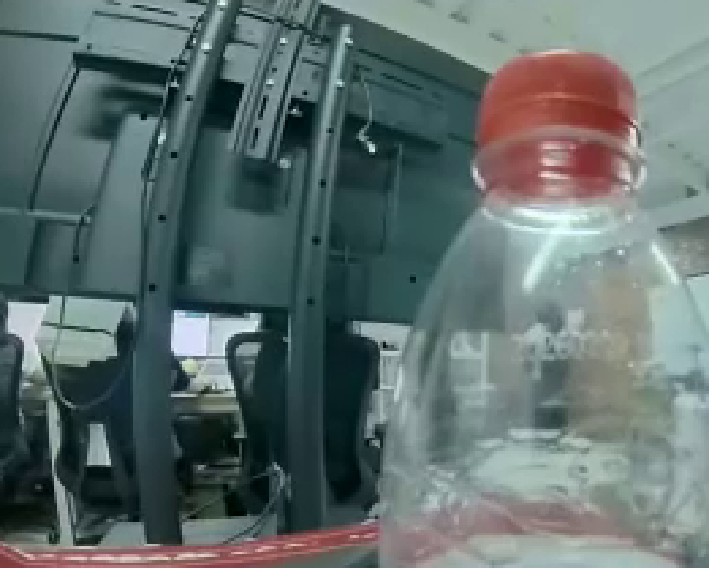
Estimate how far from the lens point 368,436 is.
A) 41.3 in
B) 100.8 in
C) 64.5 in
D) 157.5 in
C)
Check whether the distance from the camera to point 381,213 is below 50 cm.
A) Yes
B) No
B)
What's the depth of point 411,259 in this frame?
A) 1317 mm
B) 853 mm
B)
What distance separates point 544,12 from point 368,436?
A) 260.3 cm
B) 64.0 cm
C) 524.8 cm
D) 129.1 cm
A)
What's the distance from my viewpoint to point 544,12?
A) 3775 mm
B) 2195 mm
B)
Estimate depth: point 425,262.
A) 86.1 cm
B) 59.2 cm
A)
